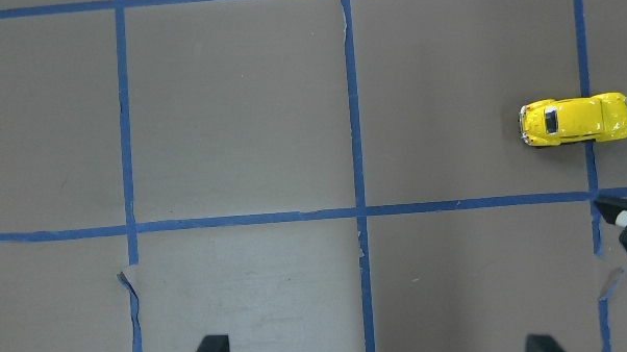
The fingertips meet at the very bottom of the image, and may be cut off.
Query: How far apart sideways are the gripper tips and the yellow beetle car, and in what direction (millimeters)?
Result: 242mm to the right
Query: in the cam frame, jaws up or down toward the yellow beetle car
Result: up
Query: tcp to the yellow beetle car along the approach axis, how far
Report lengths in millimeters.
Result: 315mm
